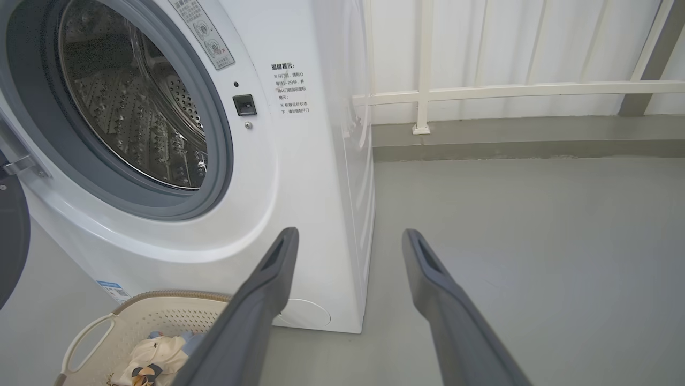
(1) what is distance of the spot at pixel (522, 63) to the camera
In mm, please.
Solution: 939
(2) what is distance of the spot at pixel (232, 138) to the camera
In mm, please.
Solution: 307
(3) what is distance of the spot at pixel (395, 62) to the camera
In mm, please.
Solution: 1003
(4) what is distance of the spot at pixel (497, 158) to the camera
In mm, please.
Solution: 1002
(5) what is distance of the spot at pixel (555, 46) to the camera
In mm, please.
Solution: 886
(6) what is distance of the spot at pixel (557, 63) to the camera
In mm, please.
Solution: 913
